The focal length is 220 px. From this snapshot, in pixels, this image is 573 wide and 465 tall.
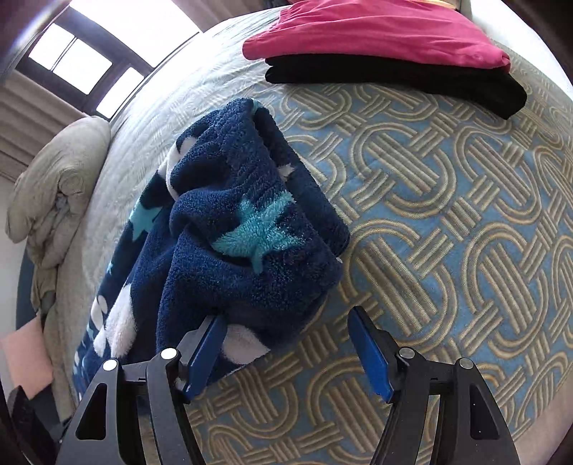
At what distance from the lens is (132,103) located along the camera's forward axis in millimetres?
776

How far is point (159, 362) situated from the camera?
64 mm

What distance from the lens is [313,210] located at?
124mm

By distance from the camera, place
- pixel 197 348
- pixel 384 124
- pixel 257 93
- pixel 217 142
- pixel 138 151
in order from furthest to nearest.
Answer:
pixel 138 151
pixel 257 93
pixel 384 124
pixel 217 142
pixel 197 348

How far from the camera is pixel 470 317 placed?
0.095 metres

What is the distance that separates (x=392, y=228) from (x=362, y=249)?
0.082 ft

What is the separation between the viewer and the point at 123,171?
1.334 feet

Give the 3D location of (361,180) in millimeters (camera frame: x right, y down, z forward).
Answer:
(54, -51, 149)

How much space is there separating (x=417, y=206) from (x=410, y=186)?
16 millimetres

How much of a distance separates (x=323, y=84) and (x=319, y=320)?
9.29 inches

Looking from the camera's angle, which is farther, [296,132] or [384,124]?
[296,132]

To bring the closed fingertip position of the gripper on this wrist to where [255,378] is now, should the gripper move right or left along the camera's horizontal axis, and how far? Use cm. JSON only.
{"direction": "left", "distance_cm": 2.6}

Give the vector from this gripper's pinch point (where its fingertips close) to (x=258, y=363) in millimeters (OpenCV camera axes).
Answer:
(-23, 49, 21)

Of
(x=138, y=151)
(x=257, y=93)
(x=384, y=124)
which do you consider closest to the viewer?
(x=384, y=124)

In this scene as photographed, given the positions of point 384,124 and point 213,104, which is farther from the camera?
point 213,104

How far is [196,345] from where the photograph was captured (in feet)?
0.260

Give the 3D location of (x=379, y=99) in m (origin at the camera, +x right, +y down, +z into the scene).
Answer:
(0.086, -0.140, 0.156)

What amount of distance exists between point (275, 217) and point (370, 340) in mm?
70

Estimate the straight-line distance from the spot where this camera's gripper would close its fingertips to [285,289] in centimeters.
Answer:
3.3

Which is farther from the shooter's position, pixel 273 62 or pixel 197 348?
pixel 273 62

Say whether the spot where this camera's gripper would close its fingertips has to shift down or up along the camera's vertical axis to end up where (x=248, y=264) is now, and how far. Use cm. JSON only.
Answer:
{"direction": "up", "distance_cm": 3.0}

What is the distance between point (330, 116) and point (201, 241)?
160 mm

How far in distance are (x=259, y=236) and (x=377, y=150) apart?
11.8 cm

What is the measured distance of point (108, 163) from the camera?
0.548 metres

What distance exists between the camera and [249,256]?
0.349ft

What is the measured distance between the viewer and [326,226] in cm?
12.6

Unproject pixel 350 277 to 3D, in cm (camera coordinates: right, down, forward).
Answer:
(4.1, 1.7, 13.7)
